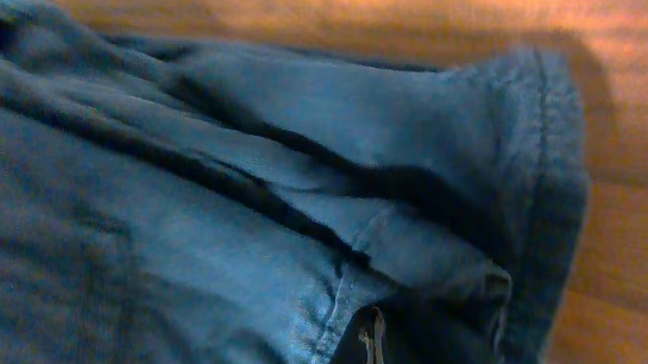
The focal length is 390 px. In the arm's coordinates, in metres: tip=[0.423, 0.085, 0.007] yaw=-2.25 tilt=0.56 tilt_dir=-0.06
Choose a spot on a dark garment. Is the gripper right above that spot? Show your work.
Dark garment: pixel (251, 189)
Spot straight below the gripper: (389, 323)
Offset right in the picture: about -0.047 m
Offset up in the picture: about 0.038 m
Picture right, in the arm's axes = (cos(yaw), sin(yaw)) = (cos(-2.25), sin(-2.25)) = (-0.628, -0.778)
Picture up, in the arm's axes = (-sin(yaw), cos(yaw)) = (0.778, -0.628)
Move = offset right * picture right + offset up * picture up = -0.047 * (-0.628, -0.778) + 0.038 * (0.778, -0.628) = (0.059, 0.013) m
New position = tip + move = (0.423, 0.085) + (0.059, 0.013) = (0.482, 0.098) m
Distance to move = sqrt(0.059^2 + 0.013^2) = 0.060 m
Lined up (within 0.02 m)? 0.060 >= 0.02, so no
